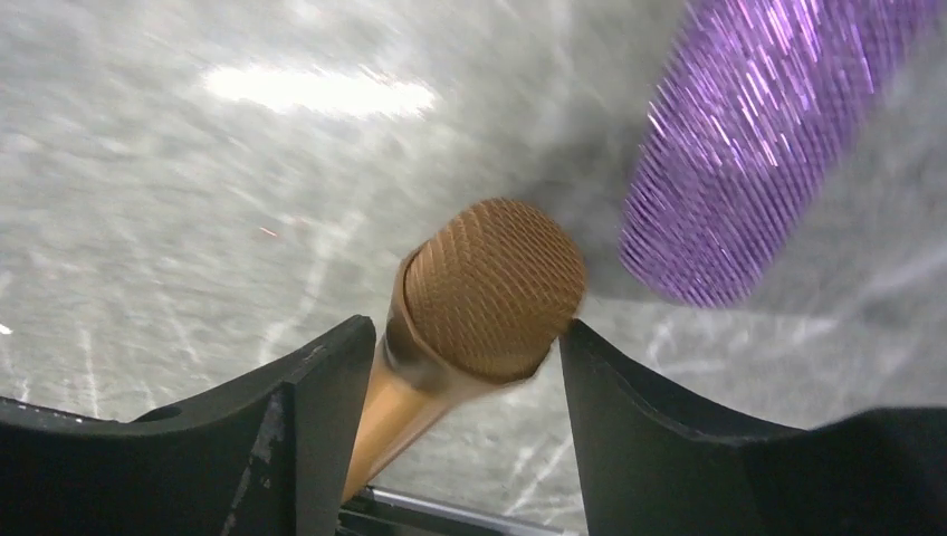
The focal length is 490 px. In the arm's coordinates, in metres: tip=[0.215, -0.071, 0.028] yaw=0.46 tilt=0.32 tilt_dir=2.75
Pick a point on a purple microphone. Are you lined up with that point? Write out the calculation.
Purple microphone: at (784, 64)
Going straight down, the gripper lands at: (463, 326)
Error right in the picture ≈ 0.062 m
Error up in the picture ≈ 0.082 m
Picture right, in the arm's axes = (cos(yaw), sin(yaw)) = (cos(0.46), sin(0.46)) = (0.896, 0.444)
Picture up, in the arm's axes = (-sin(yaw), cos(yaw)) = (-0.444, 0.896)
Move = error right × picture right + error up × picture up = 0.062 × (0.896, 0.444) + 0.082 × (-0.444, 0.896) = (0.019, 0.101) m
Target = tip + move = (0.215, -0.071) + (0.019, 0.101) = (0.234, 0.030) m
Length of the move = √(0.019² + 0.101²) = 0.103 m
Lined up (within 0.02 m)? 0.103 ≥ 0.02, so no
